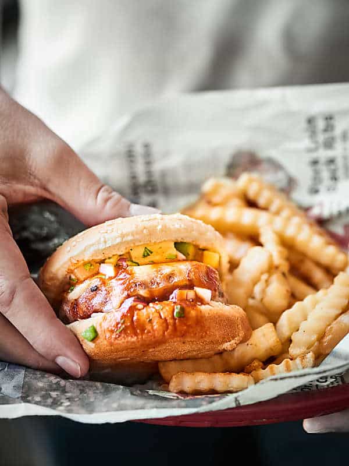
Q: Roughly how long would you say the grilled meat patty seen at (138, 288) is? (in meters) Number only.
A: 0.075
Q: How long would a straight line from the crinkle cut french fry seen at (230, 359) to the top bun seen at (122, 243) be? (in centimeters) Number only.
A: 8.1
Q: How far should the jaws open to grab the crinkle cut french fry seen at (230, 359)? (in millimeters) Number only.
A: 11
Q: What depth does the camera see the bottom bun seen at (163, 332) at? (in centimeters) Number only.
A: 41.8
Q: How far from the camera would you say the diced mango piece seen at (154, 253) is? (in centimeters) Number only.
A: 45.2
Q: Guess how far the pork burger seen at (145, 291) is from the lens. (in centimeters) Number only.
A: 43.1
